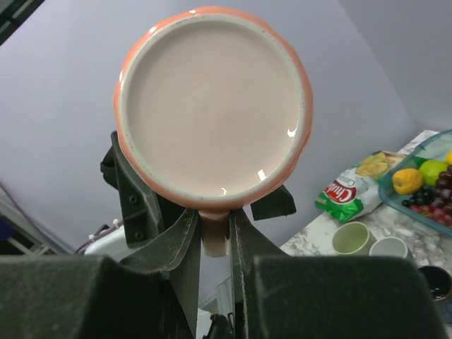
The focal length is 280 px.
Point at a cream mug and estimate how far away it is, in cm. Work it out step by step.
Location: (212, 100)
Edges: (138, 40), (281, 183)
Apparent size = √((281 - 138)² + (183 - 40)²) = 202 px
Actual size ≈ 7.5 cm
Depth = focal length × actual size / apparent size = 280 × 7.5 / 202 = 10.4 cm
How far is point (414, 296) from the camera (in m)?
0.031
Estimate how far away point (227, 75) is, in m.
0.098
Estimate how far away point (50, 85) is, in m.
0.698
